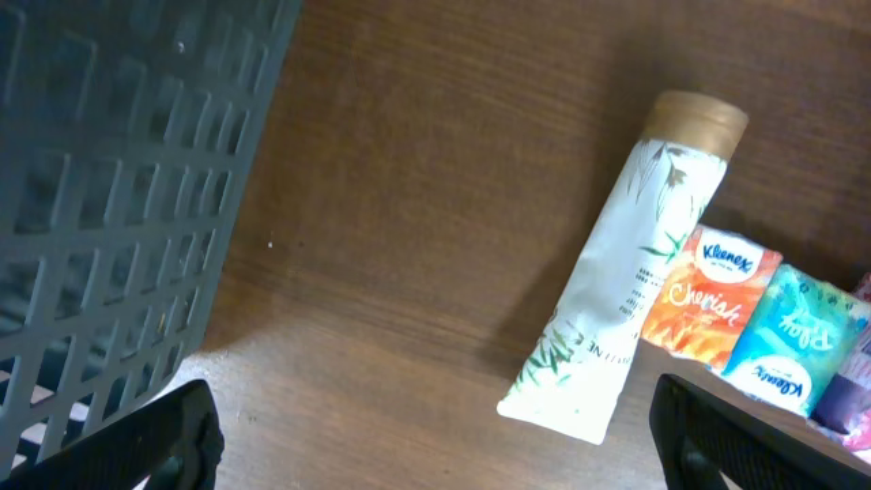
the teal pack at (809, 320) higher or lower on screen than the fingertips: higher
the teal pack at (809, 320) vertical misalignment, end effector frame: down 7.2 cm
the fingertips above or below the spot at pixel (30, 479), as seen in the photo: above
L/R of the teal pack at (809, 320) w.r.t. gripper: right
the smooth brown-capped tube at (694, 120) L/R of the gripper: right
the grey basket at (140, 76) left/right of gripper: left
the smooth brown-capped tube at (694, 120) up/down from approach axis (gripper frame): up 3.0 cm
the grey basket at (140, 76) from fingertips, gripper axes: left 11.0 cm, up 5.7 cm, forward 10.3 cm
